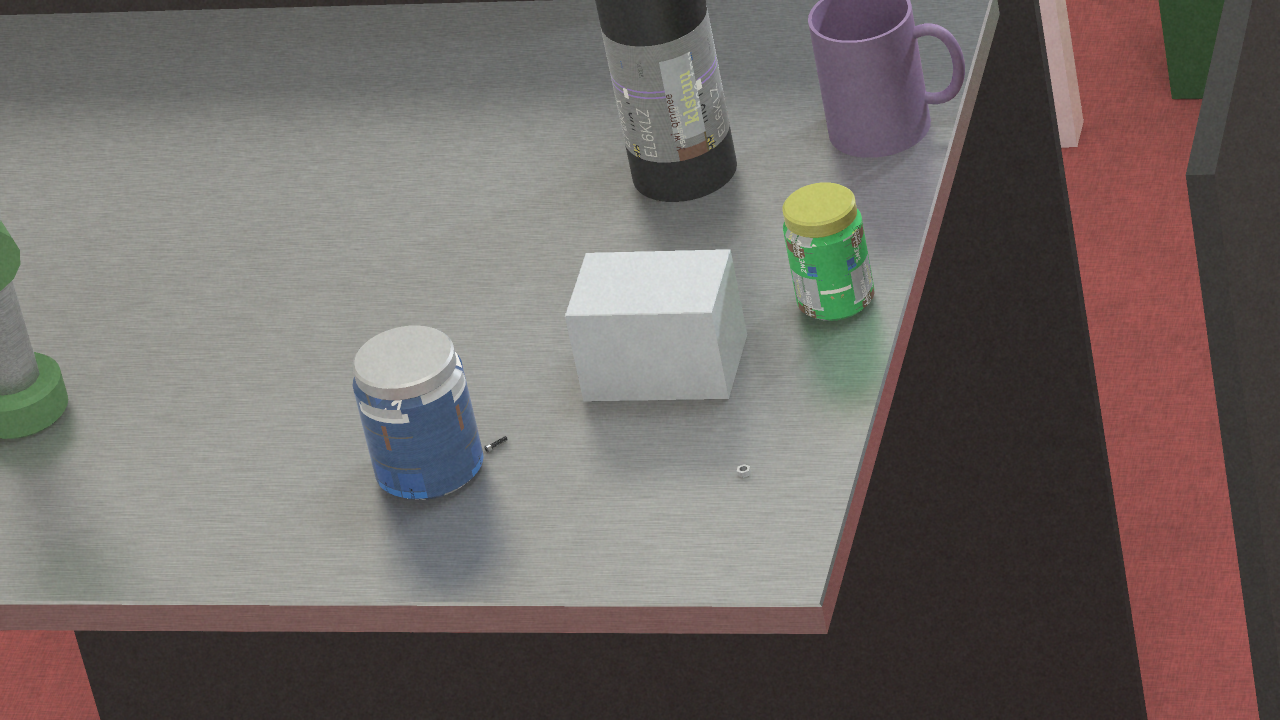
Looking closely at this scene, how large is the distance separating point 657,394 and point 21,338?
51.6 cm

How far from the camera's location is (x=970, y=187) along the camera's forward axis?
16.295 feet

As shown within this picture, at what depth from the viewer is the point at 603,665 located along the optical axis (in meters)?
5.418

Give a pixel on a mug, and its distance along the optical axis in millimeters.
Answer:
(876, 74), 4496 millimeters

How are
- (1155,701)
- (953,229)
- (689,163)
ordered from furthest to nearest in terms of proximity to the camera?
(1155,701)
(953,229)
(689,163)

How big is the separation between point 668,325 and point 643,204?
288 millimetres

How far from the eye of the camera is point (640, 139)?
451.5 centimetres

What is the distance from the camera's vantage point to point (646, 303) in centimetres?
428.5

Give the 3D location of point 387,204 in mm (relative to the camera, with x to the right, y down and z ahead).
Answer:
(-211, -130, 4610)

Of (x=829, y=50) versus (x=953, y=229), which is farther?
(x=953, y=229)

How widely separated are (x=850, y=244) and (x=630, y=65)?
0.267 m

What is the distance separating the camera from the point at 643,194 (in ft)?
14.949

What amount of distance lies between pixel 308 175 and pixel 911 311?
58.0cm

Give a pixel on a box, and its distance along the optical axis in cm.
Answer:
[656, 325], 427.9 cm

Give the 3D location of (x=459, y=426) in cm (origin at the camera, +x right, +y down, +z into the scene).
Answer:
(-13.9, 5.1, 424.6)

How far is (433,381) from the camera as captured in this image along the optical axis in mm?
4213

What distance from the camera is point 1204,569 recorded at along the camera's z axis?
553.3cm

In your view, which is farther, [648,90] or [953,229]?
[953,229]

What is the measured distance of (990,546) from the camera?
5.221m
